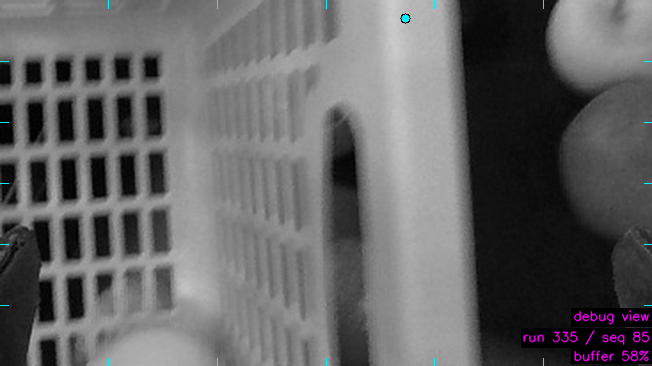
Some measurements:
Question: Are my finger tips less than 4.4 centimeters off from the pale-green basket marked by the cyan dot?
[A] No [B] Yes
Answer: A

